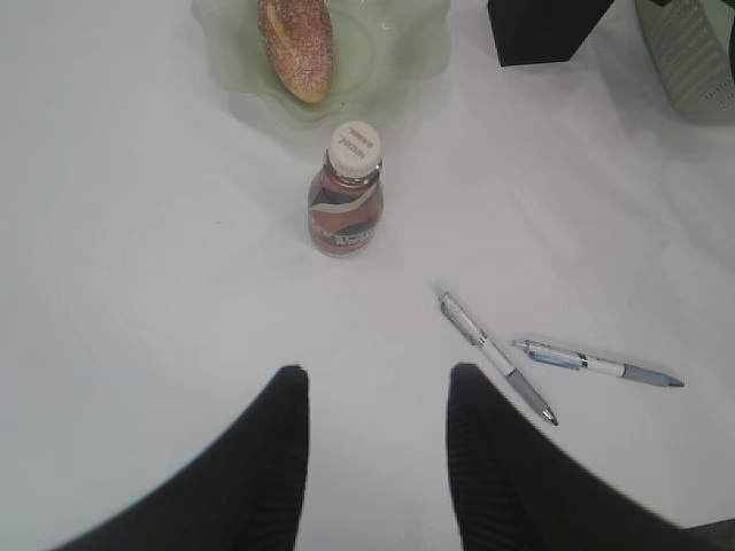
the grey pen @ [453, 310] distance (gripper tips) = 362 mm
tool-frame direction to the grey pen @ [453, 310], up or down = down
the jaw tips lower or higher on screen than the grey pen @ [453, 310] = lower
